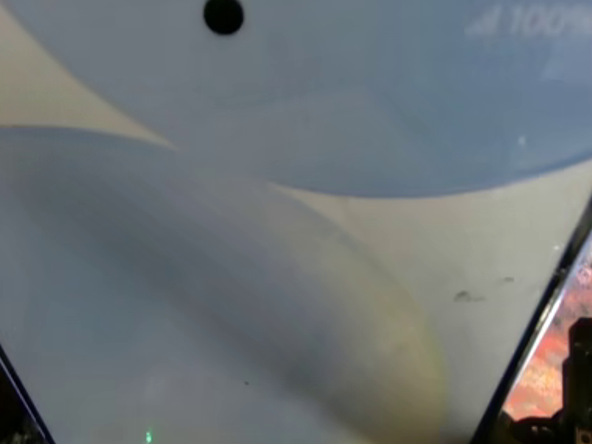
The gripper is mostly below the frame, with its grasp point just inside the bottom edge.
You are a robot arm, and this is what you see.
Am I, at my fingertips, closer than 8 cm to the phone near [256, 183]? Yes
